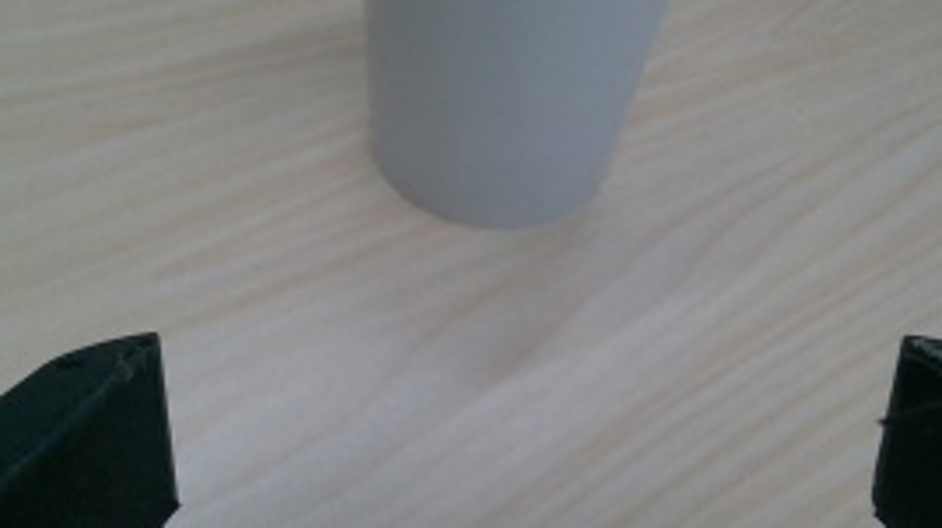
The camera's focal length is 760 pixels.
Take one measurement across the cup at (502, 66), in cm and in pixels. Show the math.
True size ≈ 7.6 cm
Endpoints: (369, 66), (642, 66)
Size in the image = 642 - 369 = 273 px
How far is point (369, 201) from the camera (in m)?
0.24
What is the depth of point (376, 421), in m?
0.20
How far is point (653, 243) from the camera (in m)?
0.24
